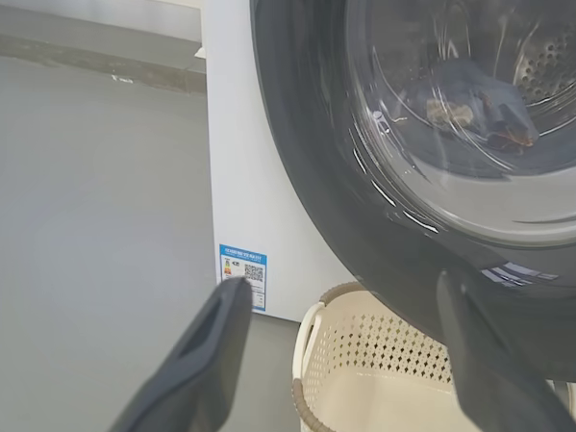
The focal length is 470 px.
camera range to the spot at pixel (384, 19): 43.7 centimeters
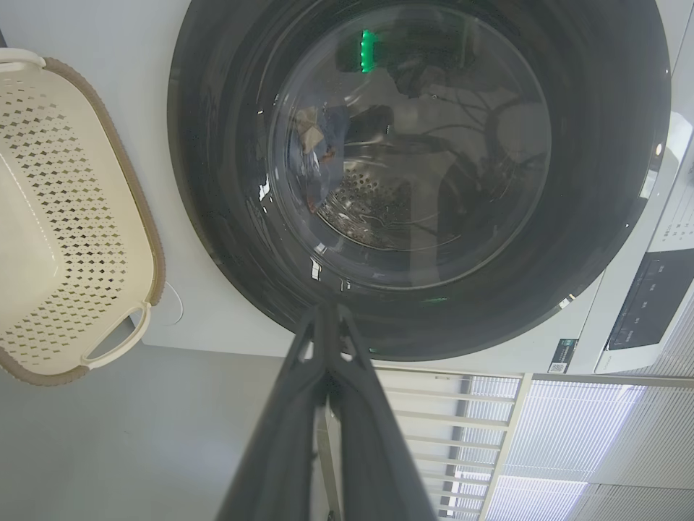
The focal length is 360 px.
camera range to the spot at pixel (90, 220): 43.3 centimeters
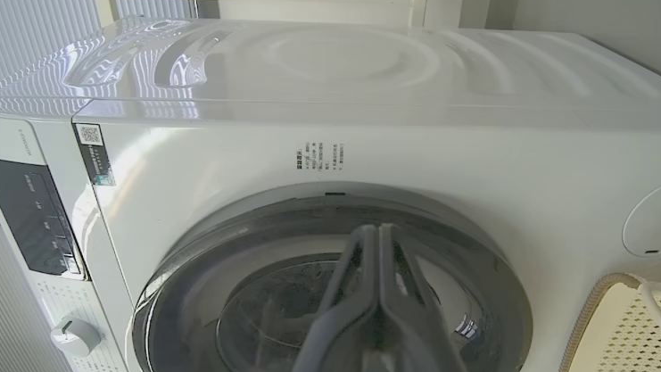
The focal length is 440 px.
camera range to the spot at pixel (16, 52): 120.5 centimeters
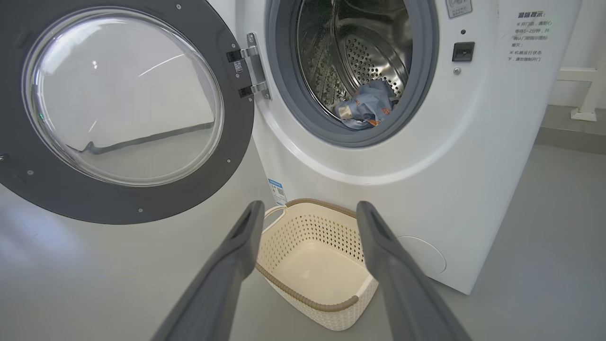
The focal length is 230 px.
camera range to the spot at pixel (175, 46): 40.3 centimeters
